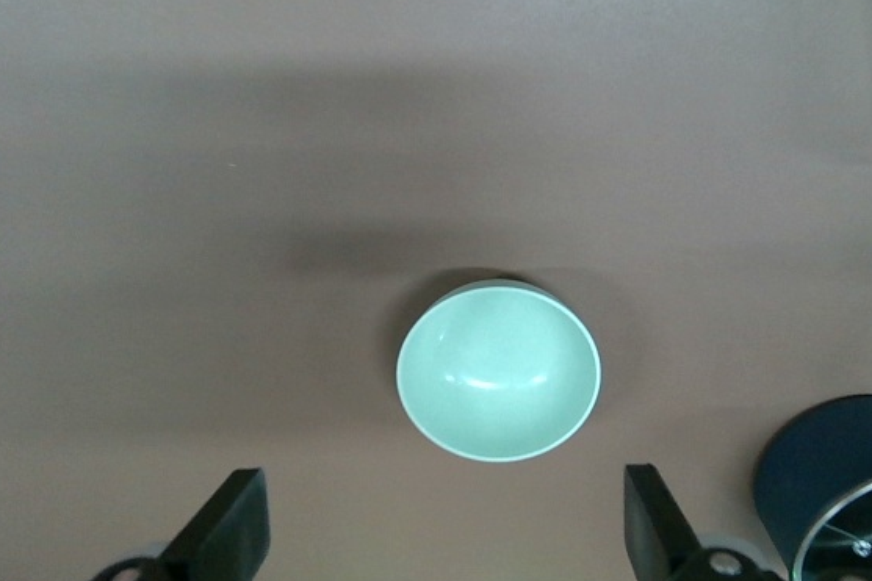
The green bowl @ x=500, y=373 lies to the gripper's right.
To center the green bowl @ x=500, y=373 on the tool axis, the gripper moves 2.3 cm right and 6.0 cm down.
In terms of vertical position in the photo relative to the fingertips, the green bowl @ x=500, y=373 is further up.
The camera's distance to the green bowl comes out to 44.4 cm.
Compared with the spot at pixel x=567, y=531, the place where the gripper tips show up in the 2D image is higher.
